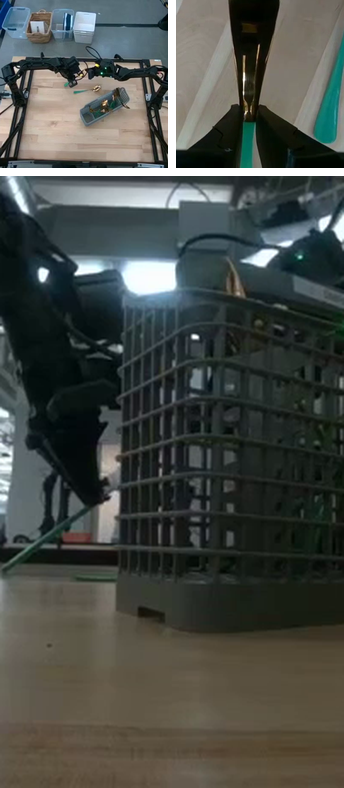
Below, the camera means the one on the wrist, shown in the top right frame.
I need to know: is pixel (284, 61) over 0.37 metres from the camera? Answer in JSON. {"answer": false}
camera to pixel (273, 148) distance pls
Answer in metres. Answer in JSON. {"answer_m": 0.070}
Please determine how far apart pixel (284, 61) and pixel (216, 73) are. Answer in metres. Answer in JSON. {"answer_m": 0.065}
